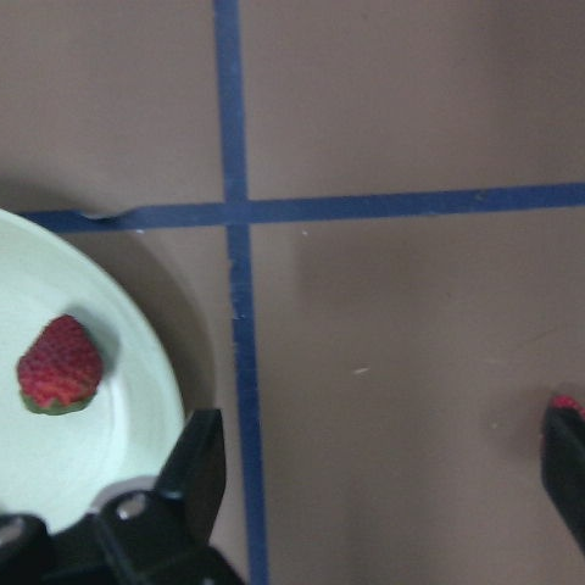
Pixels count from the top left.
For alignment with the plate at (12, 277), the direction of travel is left.
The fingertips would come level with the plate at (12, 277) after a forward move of 7.7 centimeters.
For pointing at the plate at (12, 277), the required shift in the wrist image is up.
